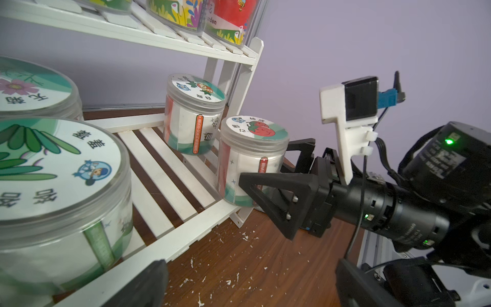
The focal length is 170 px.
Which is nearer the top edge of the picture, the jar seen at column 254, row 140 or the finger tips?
the jar seen at column 254, row 140

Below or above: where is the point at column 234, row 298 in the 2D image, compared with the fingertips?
below

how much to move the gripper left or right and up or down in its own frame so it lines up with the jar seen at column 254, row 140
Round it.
right by 1 cm, up by 3 cm

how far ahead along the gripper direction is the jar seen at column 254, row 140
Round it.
about 11 cm

